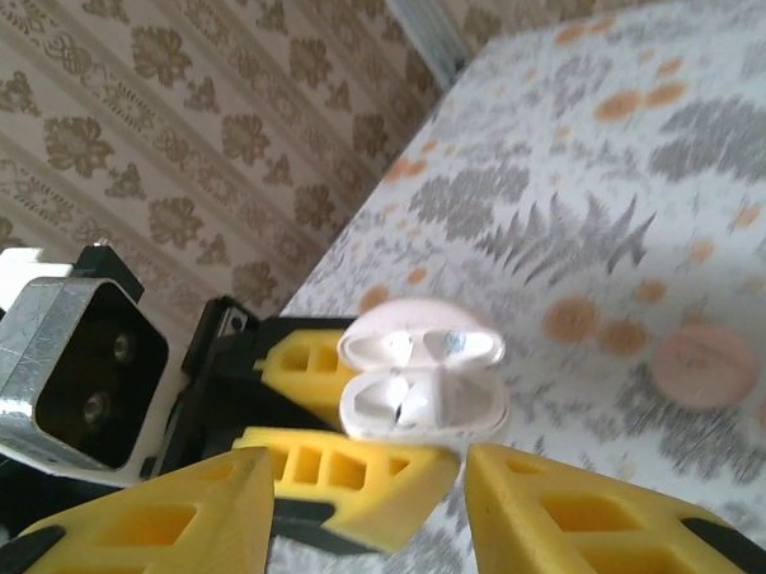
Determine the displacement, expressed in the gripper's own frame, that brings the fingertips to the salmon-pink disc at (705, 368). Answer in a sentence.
Go 8.0in right, 3.9in down and 6.7in forward.

